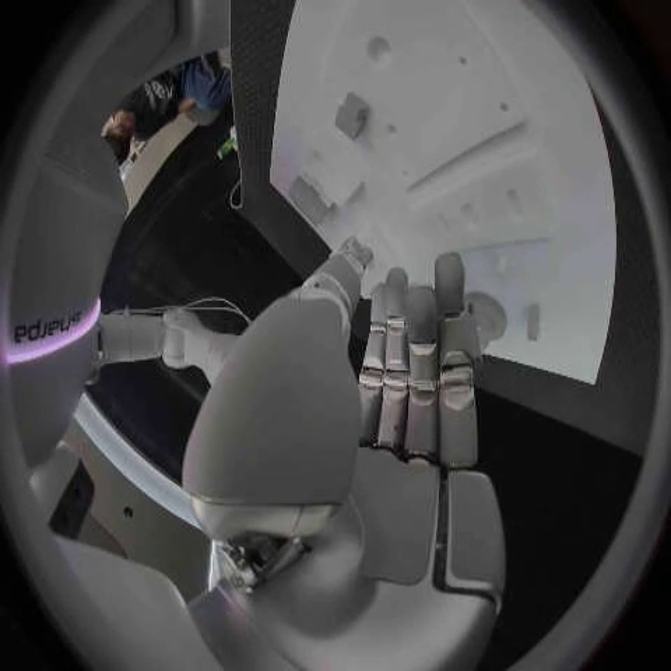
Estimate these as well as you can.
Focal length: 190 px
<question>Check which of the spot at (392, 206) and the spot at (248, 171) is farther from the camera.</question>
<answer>the spot at (248, 171)</answer>
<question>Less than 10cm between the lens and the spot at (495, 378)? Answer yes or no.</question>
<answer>no</answer>
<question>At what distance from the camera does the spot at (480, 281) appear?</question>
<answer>16.2cm</answer>
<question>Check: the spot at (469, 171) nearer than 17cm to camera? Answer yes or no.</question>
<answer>yes</answer>
